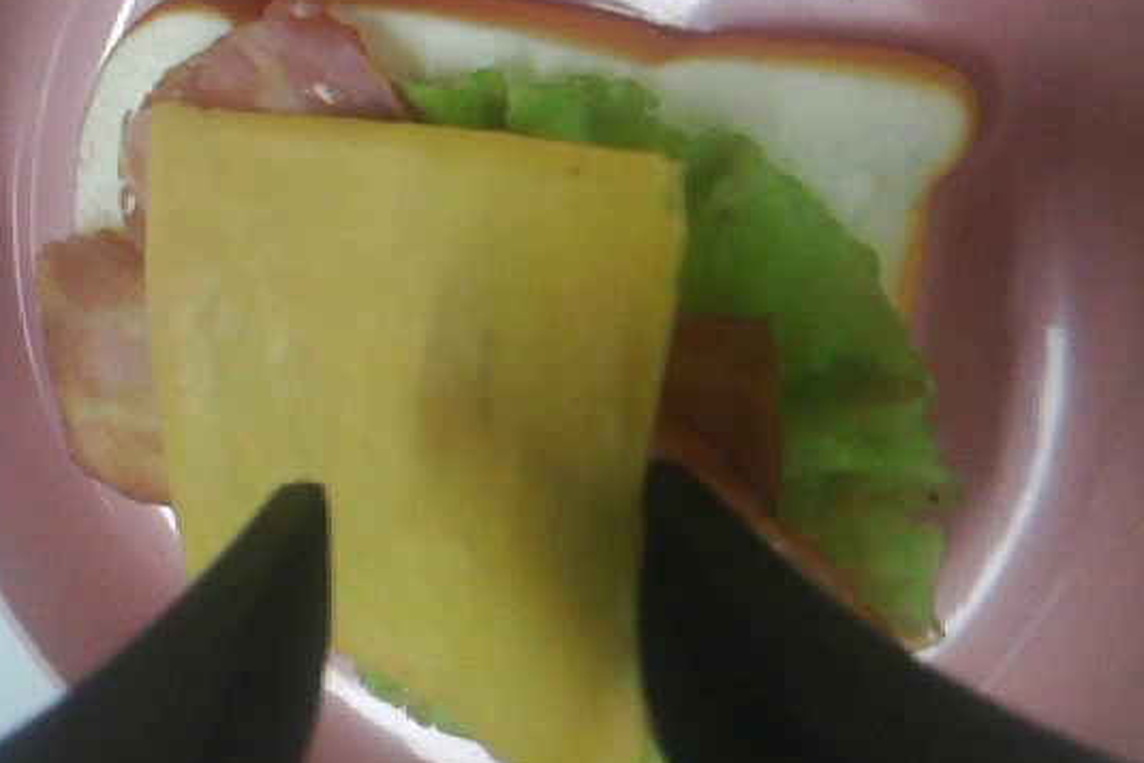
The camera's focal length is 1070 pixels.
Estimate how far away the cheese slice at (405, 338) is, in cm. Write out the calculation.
Real size ≈ 7.4 cm
Edges: (381, 672), (421, 127)
Apparent size = √((421 − 381)² + (672 − 127)²) = 546 px
Distance = focal length × real size / apparent size = 1070 × 7.4 / 546 = 14.5 cm
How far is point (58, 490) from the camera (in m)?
0.208
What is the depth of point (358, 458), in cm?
14.3
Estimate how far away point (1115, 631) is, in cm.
13.9
